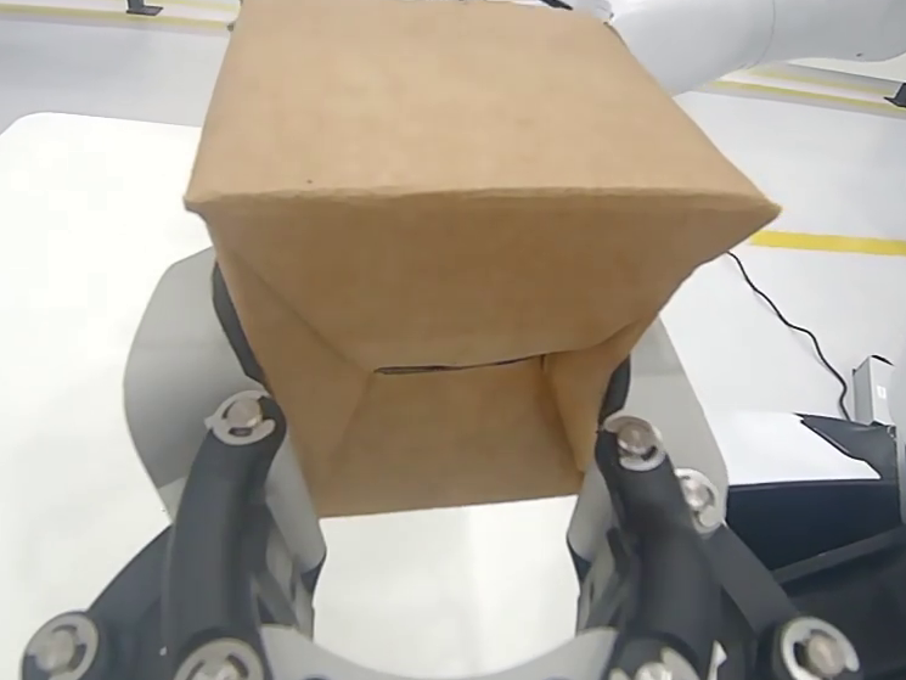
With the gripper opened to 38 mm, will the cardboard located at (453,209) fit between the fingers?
No
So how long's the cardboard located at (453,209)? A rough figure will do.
105 mm
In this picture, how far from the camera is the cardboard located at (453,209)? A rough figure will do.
73 mm
